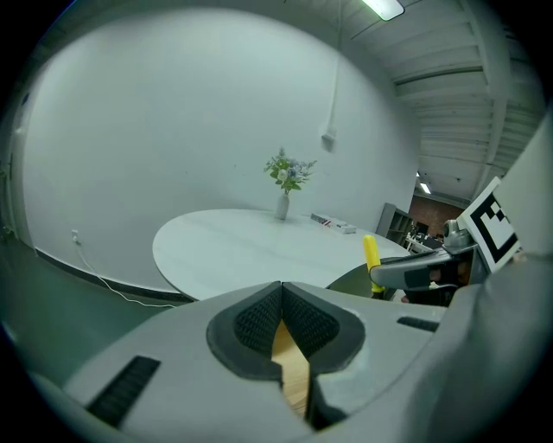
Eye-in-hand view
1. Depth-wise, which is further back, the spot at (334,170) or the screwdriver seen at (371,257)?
The spot at (334,170)
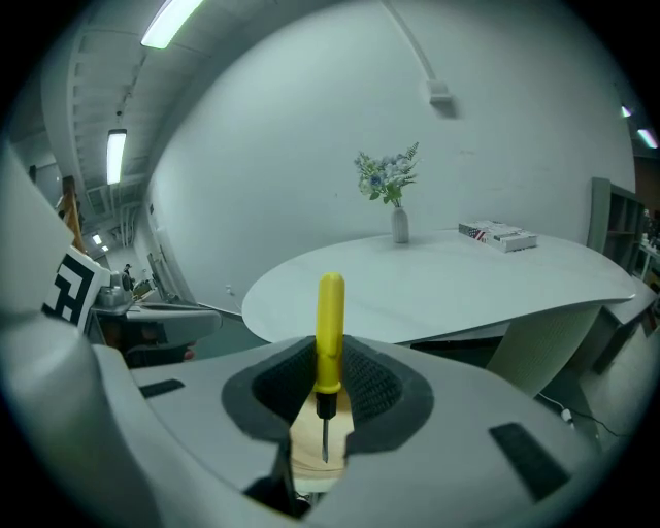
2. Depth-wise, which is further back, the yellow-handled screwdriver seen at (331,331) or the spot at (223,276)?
The spot at (223,276)
